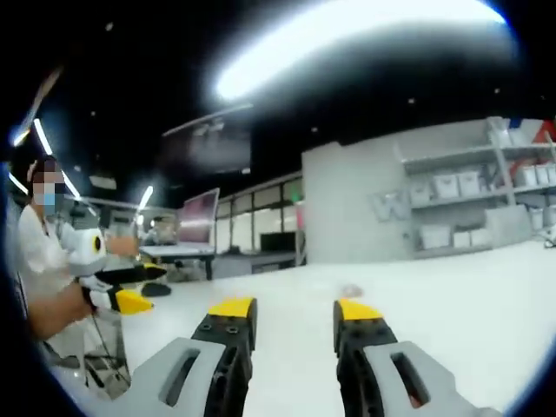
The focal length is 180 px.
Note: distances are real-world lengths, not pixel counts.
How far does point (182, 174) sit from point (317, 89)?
7.777 feet

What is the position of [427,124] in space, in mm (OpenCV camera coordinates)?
(2527, -1646, 2338)

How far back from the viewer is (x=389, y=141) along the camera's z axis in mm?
2823

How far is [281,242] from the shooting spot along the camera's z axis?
341.5 cm

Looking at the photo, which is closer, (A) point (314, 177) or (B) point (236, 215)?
(A) point (314, 177)

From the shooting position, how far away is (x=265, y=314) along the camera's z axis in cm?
36.3

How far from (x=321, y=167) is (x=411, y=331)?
3.469 m

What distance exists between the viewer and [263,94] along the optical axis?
2273mm

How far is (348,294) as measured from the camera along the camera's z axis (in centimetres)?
47.0

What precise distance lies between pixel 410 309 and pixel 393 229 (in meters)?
2.819

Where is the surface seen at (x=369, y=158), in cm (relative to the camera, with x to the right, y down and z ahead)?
(147.7, -103.4, 304.1)

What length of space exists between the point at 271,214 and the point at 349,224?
2.101m

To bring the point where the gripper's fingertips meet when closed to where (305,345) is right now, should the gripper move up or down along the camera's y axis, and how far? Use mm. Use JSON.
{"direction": "down", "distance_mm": 140}

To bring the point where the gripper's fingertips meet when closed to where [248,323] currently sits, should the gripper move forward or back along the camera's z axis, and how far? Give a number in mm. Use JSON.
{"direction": "back", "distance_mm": 54}

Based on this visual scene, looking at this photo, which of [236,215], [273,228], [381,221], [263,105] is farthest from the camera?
[236,215]

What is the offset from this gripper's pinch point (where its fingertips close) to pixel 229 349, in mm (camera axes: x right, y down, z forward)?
(-33, -5, -76)

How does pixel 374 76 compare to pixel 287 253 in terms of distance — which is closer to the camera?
pixel 374 76

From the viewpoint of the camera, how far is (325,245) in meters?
3.228

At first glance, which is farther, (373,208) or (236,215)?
(236,215)

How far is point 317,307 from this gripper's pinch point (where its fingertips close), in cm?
31.6

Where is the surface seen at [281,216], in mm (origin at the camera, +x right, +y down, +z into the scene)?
(-192, 44, 4438)

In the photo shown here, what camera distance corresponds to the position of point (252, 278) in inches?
30.77

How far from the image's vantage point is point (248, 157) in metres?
0.700

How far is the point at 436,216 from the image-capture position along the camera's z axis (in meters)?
2.235

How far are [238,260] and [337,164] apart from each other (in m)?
2.444

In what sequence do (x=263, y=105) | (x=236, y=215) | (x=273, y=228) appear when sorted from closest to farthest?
(x=263, y=105)
(x=273, y=228)
(x=236, y=215)

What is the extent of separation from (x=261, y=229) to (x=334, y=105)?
3344mm
